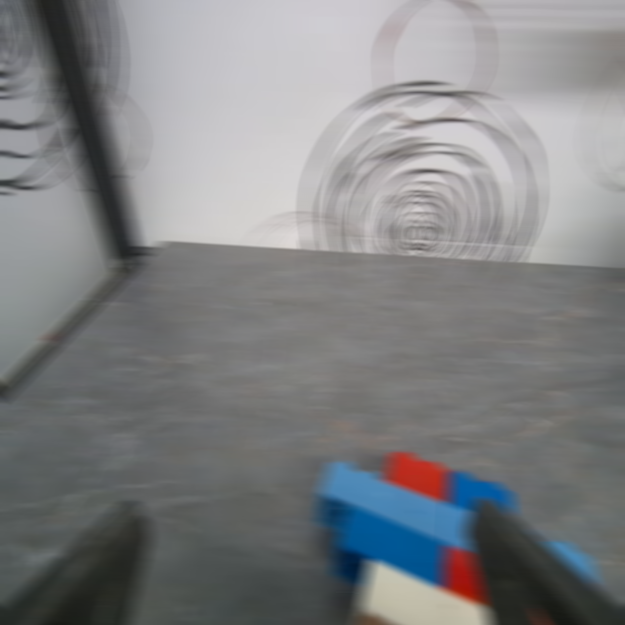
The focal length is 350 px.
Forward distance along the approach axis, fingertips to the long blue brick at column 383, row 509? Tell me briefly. 52 mm or so.
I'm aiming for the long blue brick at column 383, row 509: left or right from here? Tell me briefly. Right.
